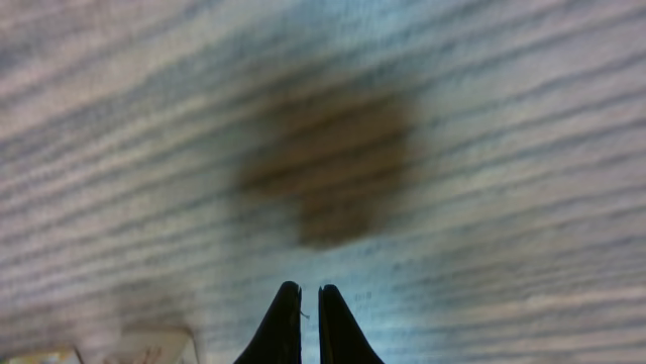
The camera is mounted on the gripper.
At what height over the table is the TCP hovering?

20 mm

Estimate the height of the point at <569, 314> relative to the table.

0 mm

